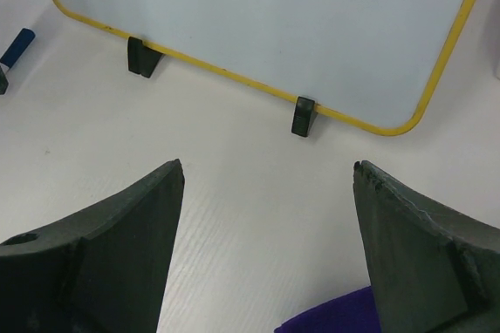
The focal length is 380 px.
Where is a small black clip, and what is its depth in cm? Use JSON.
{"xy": [143, 57], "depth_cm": 32.6}
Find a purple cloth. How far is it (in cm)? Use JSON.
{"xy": [345, 315], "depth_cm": 24.0}
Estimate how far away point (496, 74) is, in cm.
30.4
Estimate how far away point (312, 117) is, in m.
0.287
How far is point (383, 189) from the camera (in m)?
0.111
